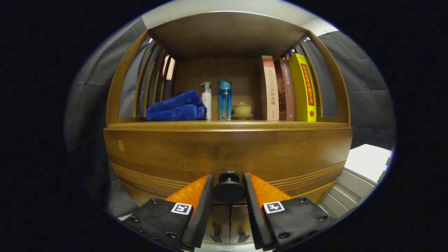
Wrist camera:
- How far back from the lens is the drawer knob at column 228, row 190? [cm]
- 12.2 centimetres
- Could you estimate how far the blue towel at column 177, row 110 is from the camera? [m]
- 0.304 metres
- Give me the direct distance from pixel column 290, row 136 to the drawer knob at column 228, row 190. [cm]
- 12.2 centimetres
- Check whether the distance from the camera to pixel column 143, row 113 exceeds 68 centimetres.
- no
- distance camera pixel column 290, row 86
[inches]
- 13.1 inches
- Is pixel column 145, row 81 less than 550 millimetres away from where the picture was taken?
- yes
